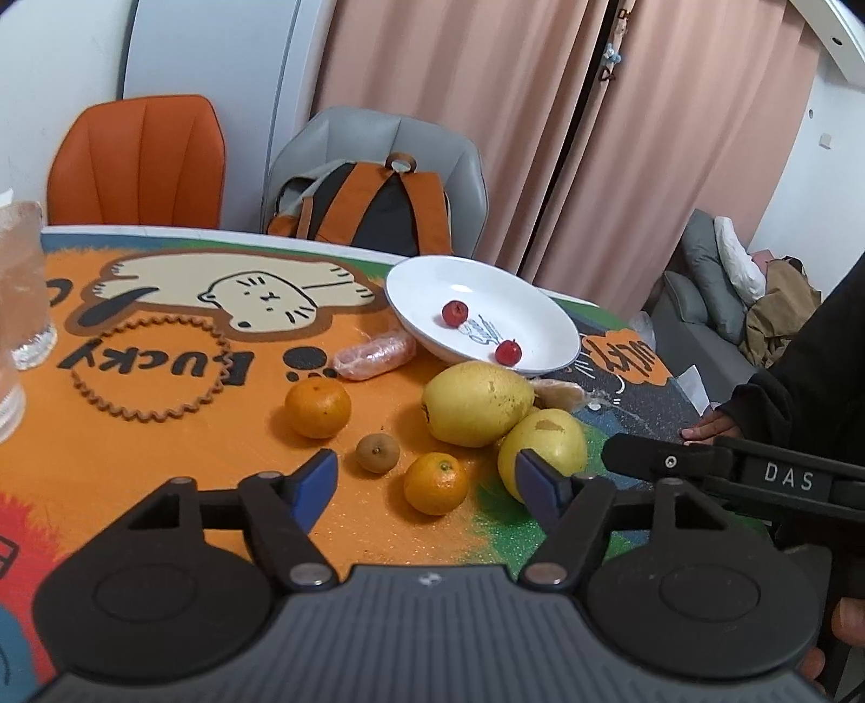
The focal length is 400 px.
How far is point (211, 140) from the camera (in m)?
0.759
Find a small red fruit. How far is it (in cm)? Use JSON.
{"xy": [454, 313], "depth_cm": 39.8}
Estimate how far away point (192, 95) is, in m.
0.725
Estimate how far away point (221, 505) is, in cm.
8.3
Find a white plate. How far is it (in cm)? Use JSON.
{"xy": [506, 309], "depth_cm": 46.1}
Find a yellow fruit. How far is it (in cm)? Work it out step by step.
Position in the image: (473, 401)
Edge pixels: (465, 446), (486, 362)
Apparent span = √((486 − 465)² + (446 − 362)²) = 87 px
Real span ≈ 5.9 cm
Depth = focal length × real span ÷ apparent span = 400 × 5.9 ÷ 87 = 27.1 cm
